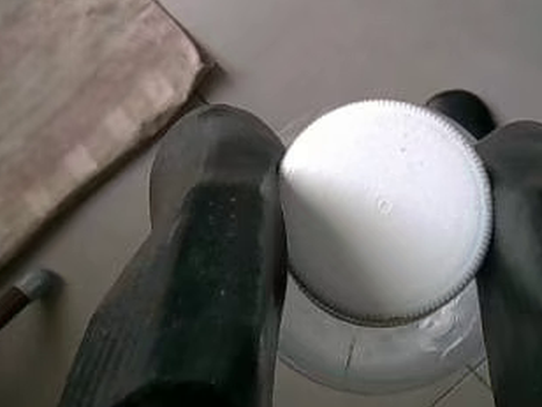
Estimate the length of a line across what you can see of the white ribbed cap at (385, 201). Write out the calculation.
Actual size ≈ 2.6 cm
Edges: (373, 100), (401, 320)
Size in pixels = √((401 - 373)² + (320 - 100)²) = 222 px
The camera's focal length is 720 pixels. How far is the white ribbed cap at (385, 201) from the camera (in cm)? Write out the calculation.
Distance = focal length × actual size / size in pixels = 720 × 2.6 / 222 = 8.4 cm
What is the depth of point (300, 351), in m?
0.101
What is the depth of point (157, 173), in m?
0.096
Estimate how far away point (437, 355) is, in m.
0.099
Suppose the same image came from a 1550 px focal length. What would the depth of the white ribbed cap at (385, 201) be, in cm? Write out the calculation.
Distance = focal length × actual size / size in pixels = 1550 × 2.6 / 222 = 18.2 cm
